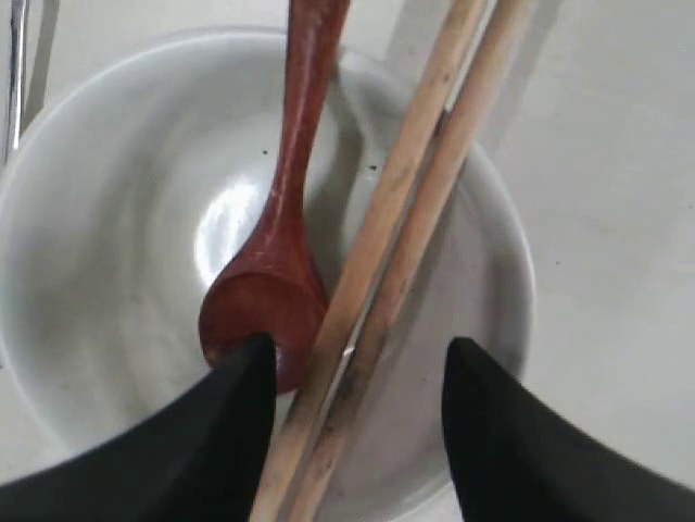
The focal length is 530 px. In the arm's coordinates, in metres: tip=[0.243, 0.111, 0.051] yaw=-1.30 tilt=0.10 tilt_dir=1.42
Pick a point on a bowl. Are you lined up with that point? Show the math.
Bowl: pixel (98, 218)
Going straight down, the gripper lands at: (357, 357)
Offset right in the image ≈ -0.072 m
Offset up in the image ≈ 0.027 m
Image right, in the arm's axes = (cos(yaw), sin(yaw)) = (cos(-1.30), sin(-1.30)) = (0.267, -0.964)
Image up, in the arm's axes = (-sin(yaw), cos(yaw)) = (0.964, 0.267)
Move = offset right · image right + offset up · image up = -0.072 · (0.267, -0.964) + 0.027 · (0.964, 0.267) = (0.007, 0.077) m
Goal = tip + move = (0.243, 0.111) + (0.007, 0.077) = (0.250, 0.188) m
Distance to move = √(0.007² + 0.077²) = 0.077 m
Lined up (within 0.02 m)? 0.077 ≥ 0.02, so no
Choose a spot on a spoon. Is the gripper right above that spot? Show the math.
Spoon: pixel (272, 295)
Going straight down, the gripper lands at: (357, 357)
Offset right in the image ≈ -0.025 m
Offset up in the image ≈ 0.007 m
Image right, in the arm's axes = (cos(yaw), sin(yaw)) = (cos(-1.30), sin(-1.30)) = (0.267, -0.964)
Image up, in the arm's axes = (-sin(yaw), cos(yaw)) = (0.964, 0.267)
Move = offset right · image right + offset up · image up = -0.025 · (0.267, -0.964) + 0.007 · (0.964, 0.267) = (0.000, 0.026) m
Goal = tip + move = (0.243, 0.111) + (0.000, 0.026) = (0.243, 0.137) m
Distance to move = √(0.000² + 0.026²) = 0.026 m
Lined up (within 0.02 m)? 0.026 ≥ 0.02, so no
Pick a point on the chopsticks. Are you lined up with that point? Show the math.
Chopsticks: pixel (418, 207)
Going straight down, the gripper lands at: (357, 357)
Offset right in the image ≈ 0.013 m
Offset up in the image ≈ 0.038 m
Image right, in the arm's axes = (cos(yaw), sin(yaw)) = (cos(-1.30), sin(-1.30)) = (0.267, -0.964)
Image up, in the arm's axes = (-sin(yaw), cos(yaw)) = (0.964, 0.267)
Move = offset right · image right + offset up · image up = 0.013 · (0.267, -0.964) + 0.038 · (0.964, 0.267) = (0.040, -0.002) m
Goal = tip + move = (0.243, 0.111) + (0.040, -0.002) = (0.283, 0.109) m
Distance to move = √(0.040² + (-0.002)²) = 0.040 m
Lined up (within 0.02 m)? 0.040 ≥ 0.02, so no
